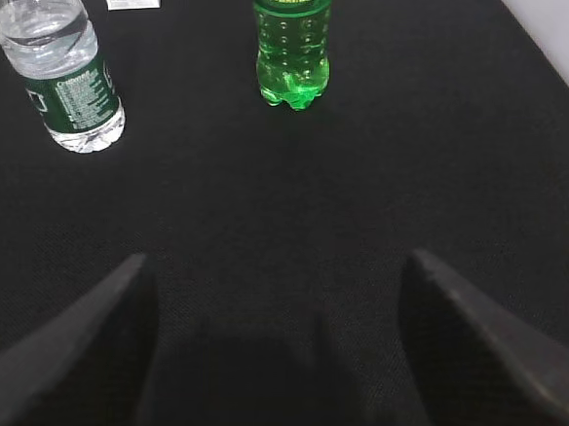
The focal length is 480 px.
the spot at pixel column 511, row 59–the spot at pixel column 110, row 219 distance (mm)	311
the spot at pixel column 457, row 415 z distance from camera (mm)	90
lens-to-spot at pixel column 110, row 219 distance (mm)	294
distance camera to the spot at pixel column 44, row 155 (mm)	324
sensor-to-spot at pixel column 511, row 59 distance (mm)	362
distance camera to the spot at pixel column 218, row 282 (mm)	269
